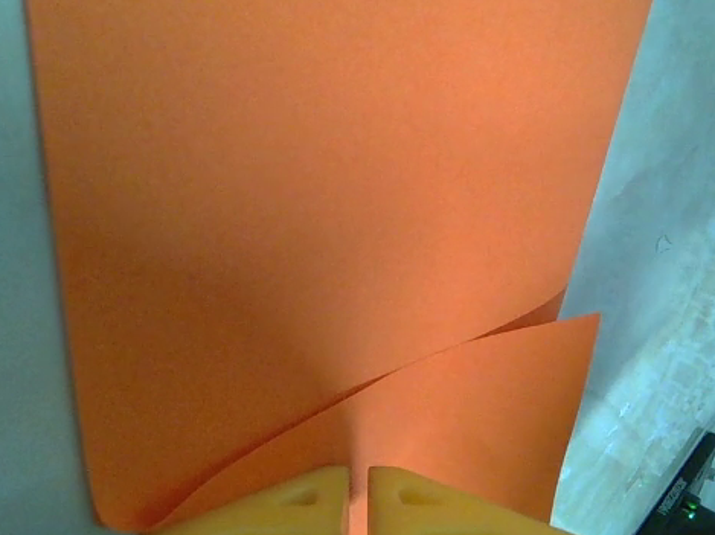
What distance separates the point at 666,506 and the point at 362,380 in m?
0.404

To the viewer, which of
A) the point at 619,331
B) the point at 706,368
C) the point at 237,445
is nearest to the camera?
the point at 237,445

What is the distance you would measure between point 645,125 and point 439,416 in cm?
8.5

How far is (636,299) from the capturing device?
0.184 meters

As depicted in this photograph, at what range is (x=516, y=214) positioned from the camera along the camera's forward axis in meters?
0.105

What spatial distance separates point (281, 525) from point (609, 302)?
0.124 meters

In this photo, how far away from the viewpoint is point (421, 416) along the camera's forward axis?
0.340 ft

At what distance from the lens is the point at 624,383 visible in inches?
8.26

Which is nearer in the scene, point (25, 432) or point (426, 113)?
point (25, 432)

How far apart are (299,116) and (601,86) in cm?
7.2

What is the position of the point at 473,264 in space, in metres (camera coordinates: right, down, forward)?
(0.019, 0.000, 0.100)

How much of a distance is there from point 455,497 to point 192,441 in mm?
35

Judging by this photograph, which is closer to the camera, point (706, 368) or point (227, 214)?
point (227, 214)

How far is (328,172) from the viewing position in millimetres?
70

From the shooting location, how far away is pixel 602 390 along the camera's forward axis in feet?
0.632

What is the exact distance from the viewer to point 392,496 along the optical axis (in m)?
0.079

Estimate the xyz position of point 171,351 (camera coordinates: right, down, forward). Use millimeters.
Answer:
(-19, 9, 62)

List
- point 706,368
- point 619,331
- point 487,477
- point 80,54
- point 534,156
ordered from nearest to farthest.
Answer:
1. point 80,54
2. point 534,156
3. point 487,477
4. point 619,331
5. point 706,368

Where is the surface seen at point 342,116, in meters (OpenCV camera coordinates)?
(-0.002, -0.017, 0.069)

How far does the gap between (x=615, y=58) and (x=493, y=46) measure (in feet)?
0.132

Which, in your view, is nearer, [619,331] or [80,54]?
[80,54]

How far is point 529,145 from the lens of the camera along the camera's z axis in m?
0.100

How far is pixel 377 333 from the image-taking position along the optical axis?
0.088 m
